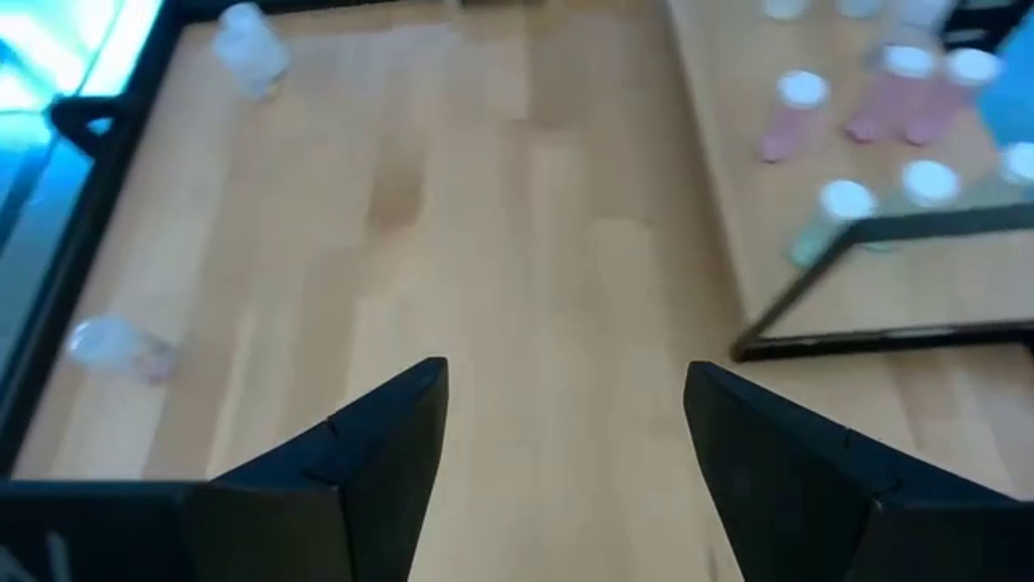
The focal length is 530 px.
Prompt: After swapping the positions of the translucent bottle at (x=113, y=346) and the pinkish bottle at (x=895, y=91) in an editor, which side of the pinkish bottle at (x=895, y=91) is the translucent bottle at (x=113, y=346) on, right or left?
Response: right

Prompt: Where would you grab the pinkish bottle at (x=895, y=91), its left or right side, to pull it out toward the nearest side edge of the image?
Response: right

